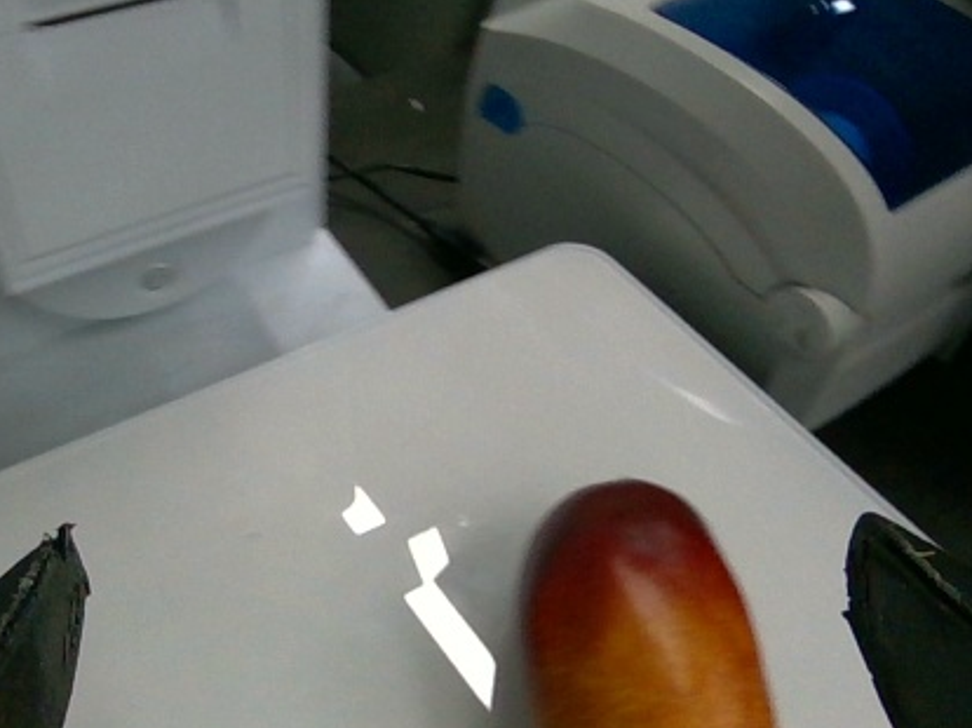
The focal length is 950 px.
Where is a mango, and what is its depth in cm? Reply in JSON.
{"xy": [646, 691], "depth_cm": 22.2}
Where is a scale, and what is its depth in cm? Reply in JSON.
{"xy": [130, 104], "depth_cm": 30.6}
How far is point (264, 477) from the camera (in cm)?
33.2
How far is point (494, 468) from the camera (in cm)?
33.9
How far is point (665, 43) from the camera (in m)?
0.386
